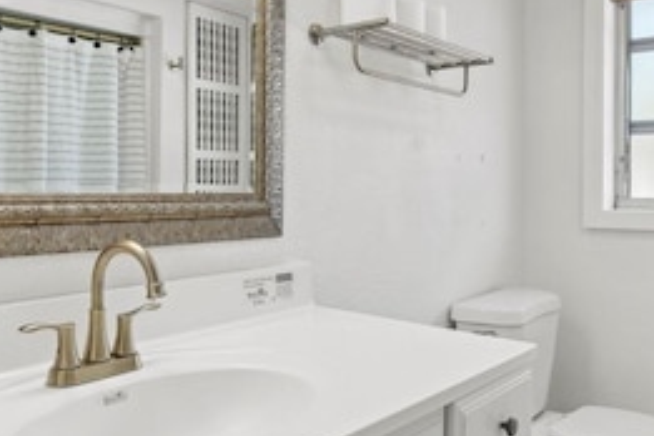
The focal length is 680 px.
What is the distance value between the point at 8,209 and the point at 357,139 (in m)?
0.93

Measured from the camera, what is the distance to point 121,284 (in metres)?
1.24

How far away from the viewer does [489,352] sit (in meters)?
1.21

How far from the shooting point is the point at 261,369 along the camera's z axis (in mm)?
1125

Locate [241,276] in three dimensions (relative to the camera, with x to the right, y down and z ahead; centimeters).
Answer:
(-18, 12, 140)

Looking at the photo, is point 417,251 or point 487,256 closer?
point 417,251

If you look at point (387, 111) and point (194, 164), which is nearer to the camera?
point (194, 164)

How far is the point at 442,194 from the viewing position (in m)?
2.11

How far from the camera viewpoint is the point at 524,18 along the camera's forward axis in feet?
8.45

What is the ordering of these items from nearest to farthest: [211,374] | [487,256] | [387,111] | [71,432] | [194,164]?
1. [71,432]
2. [211,374]
3. [194,164]
4. [387,111]
5. [487,256]

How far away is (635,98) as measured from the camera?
246 centimetres

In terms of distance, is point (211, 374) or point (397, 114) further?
point (397, 114)

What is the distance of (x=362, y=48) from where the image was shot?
177 centimetres

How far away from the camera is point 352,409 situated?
3.01 feet

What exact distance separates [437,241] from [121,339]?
120cm

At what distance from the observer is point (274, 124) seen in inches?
59.3

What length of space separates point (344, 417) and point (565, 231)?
182cm

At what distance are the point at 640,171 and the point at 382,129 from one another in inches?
45.1

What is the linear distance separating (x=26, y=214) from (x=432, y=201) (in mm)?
1263

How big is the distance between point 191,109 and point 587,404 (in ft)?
6.10

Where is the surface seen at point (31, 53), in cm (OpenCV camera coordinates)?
(-48, -27, 111)

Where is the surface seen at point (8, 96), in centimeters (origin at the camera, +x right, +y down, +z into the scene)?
(-51, -20, 108)

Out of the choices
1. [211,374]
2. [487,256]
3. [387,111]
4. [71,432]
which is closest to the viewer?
[71,432]
